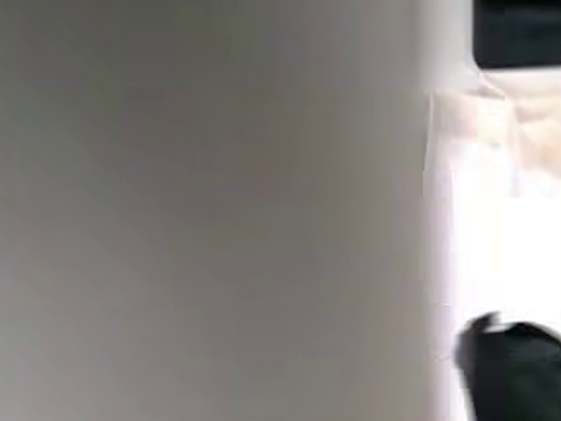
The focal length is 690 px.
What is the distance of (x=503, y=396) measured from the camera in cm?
7.8

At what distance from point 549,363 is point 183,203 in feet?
0.153

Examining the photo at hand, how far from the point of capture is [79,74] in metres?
0.066

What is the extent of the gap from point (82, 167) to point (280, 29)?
0.025 m

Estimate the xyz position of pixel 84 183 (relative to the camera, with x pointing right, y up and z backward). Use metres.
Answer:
(-0.019, 0.003, -0.066)

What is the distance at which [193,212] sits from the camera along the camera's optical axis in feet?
0.223

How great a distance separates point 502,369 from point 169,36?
0.052m

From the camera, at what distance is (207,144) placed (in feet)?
0.226

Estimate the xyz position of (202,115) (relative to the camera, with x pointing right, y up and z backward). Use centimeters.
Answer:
(-0.8, 0.9, -6.9)

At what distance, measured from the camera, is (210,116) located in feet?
0.227

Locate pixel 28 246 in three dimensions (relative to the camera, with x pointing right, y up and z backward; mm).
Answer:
(-25, -3, -66)

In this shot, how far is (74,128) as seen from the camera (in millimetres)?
66

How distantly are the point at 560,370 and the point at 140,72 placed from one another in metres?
0.056

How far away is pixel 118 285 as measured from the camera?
6.6 cm

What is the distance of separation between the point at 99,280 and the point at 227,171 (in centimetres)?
1.7

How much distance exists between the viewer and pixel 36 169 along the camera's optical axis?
64mm

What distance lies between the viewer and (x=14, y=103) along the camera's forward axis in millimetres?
61

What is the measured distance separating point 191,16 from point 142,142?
13 mm
